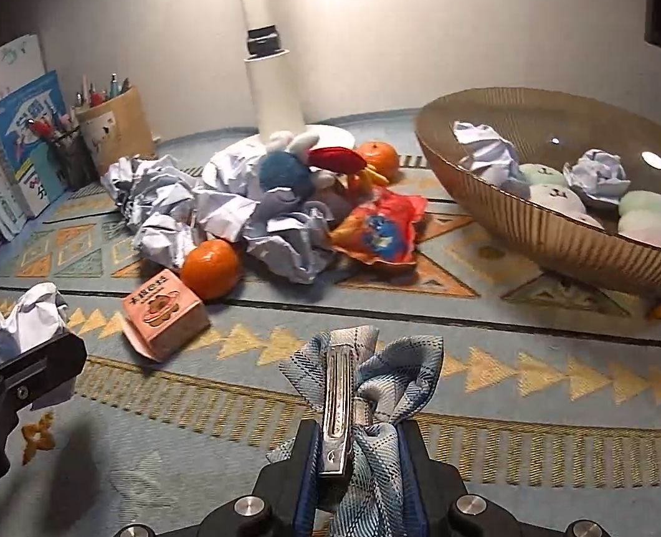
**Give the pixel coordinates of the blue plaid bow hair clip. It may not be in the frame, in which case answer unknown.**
(361,390)

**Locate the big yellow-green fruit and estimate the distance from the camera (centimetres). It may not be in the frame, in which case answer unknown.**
unknown

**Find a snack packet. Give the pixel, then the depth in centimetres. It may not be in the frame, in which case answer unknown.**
(380,228), 23 cm

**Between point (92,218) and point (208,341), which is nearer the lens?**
point (208,341)

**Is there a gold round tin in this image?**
no

